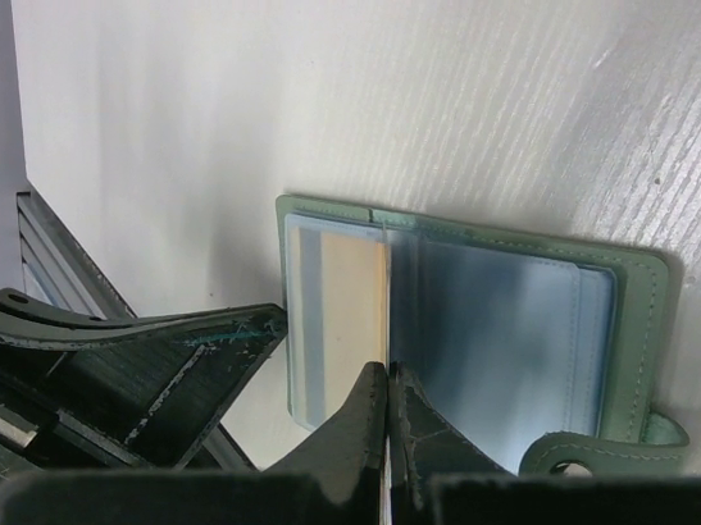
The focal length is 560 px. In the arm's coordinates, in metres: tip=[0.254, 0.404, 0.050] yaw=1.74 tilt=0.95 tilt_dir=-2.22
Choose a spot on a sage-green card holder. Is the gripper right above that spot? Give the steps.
Sage-green card holder: pixel (518, 314)
Going straight down, the gripper lands at: (469, 341)
Gap right in the picture ≈ 0.017 m
Gap up in the picture ≈ 0.012 m
Picture right, in the arm's axes = (cos(yaw), sin(yaw)) = (cos(1.74), sin(1.74)) = (-0.168, 0.986)
Picture up, in the arm's axes = (-sin(yaw), cos(yaw)) = (-0.986, -0.168)
Move = gap right × picture right + gap up × picture up = 0.017 × (-0.168, 0.986) + 0.012 × (-0.986, -0.168) = (-0.015, 0.015) m
New position = tip + move = (0.254, 0.404) + (-0.015, 0.015) = (0.239, 0.419) m
Length of the move = √((-0.015)² + 0.015²) = 0.021 m
Lined up (within 0.02 m)? 0.021 ≥ 0.02, so no
